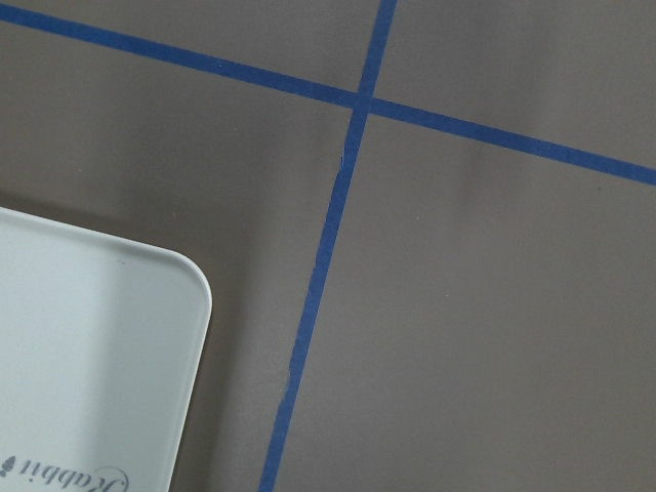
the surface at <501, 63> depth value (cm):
29.8
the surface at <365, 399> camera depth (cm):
32.1
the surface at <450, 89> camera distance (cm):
30.0
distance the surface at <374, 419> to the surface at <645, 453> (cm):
19.3
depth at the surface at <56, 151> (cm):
30.0
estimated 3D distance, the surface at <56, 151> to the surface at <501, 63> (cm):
28.7
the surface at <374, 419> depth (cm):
32.3
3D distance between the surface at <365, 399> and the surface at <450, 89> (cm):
21.1
